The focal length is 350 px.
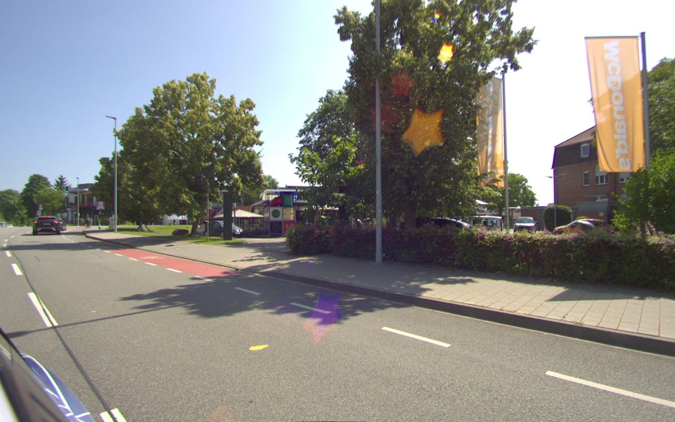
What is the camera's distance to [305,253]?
42.4 ft

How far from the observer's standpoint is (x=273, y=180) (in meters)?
61.6

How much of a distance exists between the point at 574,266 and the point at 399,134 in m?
5.82

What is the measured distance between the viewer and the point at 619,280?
21.9 ft

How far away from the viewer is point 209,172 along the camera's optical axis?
77.8 ft

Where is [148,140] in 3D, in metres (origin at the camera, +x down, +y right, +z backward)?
(-4.36, -11.94, -22.75)

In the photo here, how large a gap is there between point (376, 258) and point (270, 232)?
2147 cm

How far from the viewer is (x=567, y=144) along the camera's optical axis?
54.8 metres

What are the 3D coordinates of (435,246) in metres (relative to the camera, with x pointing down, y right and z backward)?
(0.93, 2.68, -9.10)

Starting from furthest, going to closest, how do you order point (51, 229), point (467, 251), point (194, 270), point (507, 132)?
point (51, 229)
point (507, 132)
point (194, 270)
point (467, 251)

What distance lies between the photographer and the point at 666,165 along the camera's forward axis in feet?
26.0

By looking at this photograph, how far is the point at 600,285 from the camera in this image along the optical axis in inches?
266

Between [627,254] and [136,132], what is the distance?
74.8 ft

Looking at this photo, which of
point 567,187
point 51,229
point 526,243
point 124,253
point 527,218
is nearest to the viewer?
point 526,243

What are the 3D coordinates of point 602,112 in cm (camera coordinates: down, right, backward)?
(-245, 700, -909)

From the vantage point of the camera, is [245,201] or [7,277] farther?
[245,201]

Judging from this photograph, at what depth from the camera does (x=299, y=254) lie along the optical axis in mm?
13090

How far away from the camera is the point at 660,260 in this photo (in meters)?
6.31

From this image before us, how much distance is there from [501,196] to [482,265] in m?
4.14

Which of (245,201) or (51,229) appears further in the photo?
(245,201)

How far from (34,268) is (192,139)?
14714 millimetres

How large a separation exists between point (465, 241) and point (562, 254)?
6.59 ft

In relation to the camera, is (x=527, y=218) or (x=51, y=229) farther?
(x=527, y=218)
